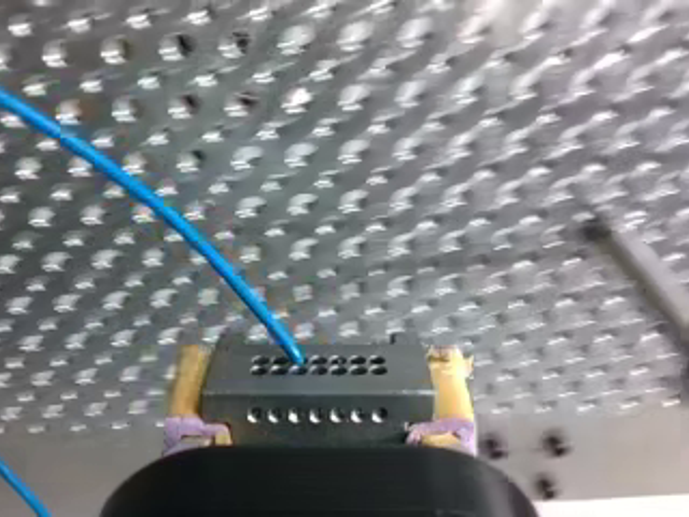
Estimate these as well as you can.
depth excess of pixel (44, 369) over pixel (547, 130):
4.5 cm
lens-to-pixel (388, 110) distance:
23.2 cm
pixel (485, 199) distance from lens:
25.1 cm
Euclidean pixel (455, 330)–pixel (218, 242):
10.8 cm
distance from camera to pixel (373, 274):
26.5 cm
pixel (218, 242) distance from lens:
25.3 cm
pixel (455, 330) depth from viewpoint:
28.2 cm
